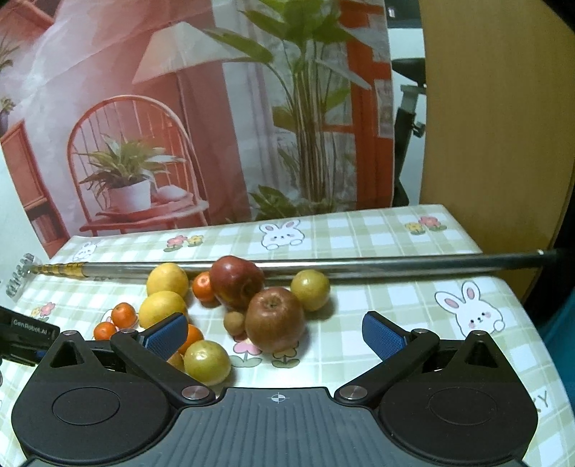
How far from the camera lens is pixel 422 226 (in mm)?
429

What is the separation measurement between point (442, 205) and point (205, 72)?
0.600 metres

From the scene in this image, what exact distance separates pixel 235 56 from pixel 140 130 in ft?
0.986

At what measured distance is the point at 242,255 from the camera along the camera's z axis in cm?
43.4

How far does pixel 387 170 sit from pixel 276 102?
0.333 metres

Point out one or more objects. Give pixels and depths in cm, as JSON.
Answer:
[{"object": "yellow-green fruits", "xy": [310, 289], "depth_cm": 29.8}]

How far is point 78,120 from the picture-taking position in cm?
52.7

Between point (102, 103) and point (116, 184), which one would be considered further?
point (116, 184)

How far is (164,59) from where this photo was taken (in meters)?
0.471

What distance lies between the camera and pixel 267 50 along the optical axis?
0.478m

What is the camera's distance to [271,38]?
46.1cm

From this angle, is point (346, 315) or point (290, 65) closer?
point (346, 315)

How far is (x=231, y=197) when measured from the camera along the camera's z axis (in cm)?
70.3

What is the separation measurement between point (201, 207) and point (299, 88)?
0.405 m

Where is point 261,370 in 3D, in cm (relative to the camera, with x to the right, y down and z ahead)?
(-1.5, 12.5, 26.3)

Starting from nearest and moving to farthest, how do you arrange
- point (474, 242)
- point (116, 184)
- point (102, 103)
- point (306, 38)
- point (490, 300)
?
point (490, 300)
point (474, 242)
point (306, 38)
point (102, 103)
point (116, 184)

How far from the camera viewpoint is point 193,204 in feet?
2.332

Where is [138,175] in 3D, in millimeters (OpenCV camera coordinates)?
(-378, -209, 649)
